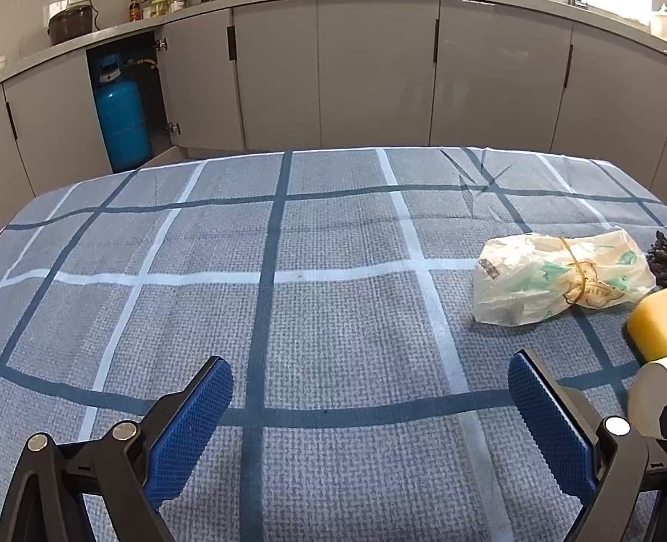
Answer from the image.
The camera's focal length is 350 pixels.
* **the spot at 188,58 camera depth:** 128.2 centimetres
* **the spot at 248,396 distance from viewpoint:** 17.3 centimetres
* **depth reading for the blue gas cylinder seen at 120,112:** 131.4 centimetres
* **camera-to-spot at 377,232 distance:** 26.7 centimetres
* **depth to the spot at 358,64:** 106.3 centimetres
